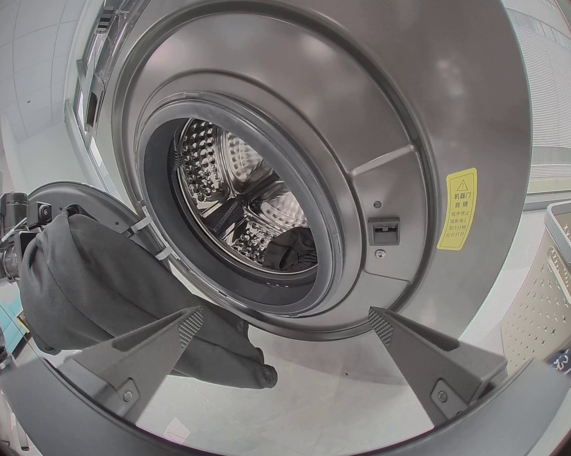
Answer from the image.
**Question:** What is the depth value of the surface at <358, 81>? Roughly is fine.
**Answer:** 7 cm.

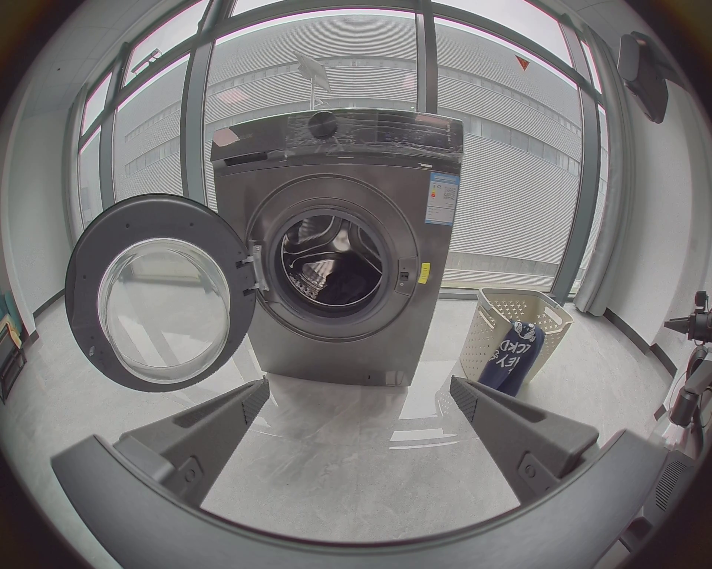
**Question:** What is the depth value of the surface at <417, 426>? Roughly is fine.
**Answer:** 53 cm.

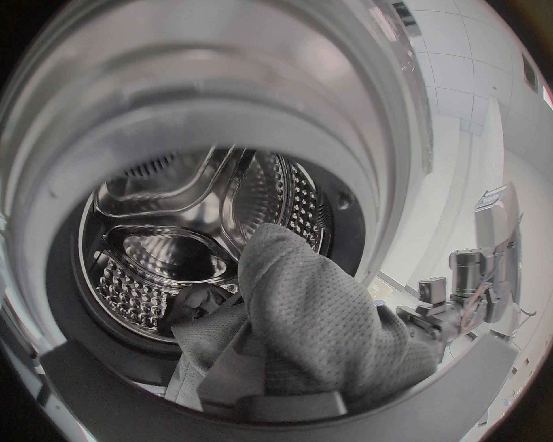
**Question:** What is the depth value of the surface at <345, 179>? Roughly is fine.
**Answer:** 8 cm.

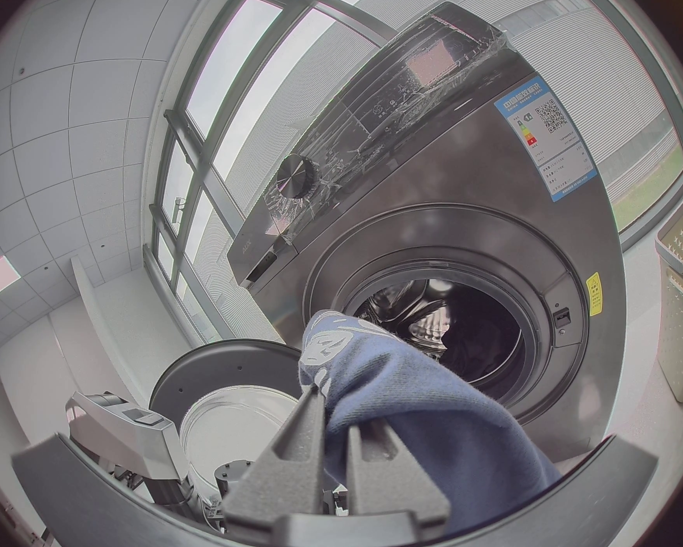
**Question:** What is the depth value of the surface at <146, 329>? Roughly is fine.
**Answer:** 242 cm.

